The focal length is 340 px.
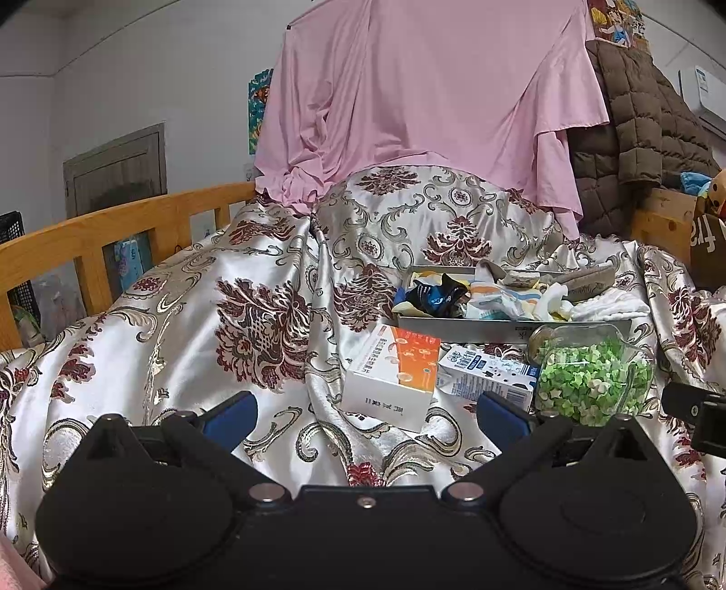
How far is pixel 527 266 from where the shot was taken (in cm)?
68.3

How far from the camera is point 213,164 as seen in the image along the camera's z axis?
1289 millimetres

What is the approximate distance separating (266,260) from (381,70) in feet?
3.289

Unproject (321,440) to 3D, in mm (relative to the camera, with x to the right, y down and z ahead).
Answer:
(-35, 97, 245)

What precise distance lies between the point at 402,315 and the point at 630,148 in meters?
0.780

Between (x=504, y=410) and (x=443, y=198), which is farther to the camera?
(x=443, y=198)

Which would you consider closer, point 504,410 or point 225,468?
point 225,468

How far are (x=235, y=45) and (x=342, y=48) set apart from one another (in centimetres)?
51.0

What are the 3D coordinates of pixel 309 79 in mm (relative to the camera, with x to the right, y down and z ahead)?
(-223, -896, 1065)

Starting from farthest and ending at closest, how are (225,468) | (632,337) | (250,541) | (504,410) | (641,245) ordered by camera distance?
1. (641,245)
2. (632,337)
3. (504,410)
4. (225,468)
5. (250,541)

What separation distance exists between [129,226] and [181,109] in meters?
1.181

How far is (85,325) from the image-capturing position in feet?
0.930

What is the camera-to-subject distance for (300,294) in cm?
47.4

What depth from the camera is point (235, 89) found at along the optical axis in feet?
3.764

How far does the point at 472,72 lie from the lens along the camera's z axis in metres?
0.979

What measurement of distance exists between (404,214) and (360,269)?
212mm

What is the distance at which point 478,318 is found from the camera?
1.418 ft

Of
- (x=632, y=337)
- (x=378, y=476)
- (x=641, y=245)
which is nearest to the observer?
(x=378, y=476)

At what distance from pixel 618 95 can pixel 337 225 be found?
88.4 centimetres

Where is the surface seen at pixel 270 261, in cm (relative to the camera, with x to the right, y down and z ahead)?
(-14.2, -7.6, 48.0)

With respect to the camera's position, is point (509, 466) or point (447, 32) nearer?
point (509, 466)

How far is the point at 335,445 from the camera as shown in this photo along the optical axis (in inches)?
9.08

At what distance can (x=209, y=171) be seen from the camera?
51.31 inches
